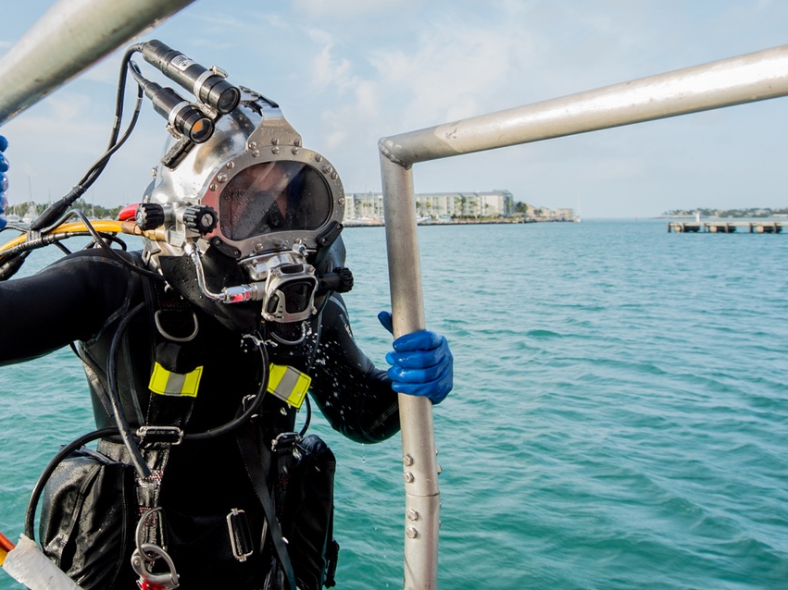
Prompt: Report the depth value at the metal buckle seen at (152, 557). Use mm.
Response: 1325

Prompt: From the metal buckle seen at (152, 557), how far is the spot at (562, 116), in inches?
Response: 35.5

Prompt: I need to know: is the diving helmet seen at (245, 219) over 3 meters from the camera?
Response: No

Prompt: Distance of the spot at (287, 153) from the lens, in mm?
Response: 1375

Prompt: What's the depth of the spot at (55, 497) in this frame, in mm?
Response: 1384

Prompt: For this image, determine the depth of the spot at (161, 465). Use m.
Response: 1.388

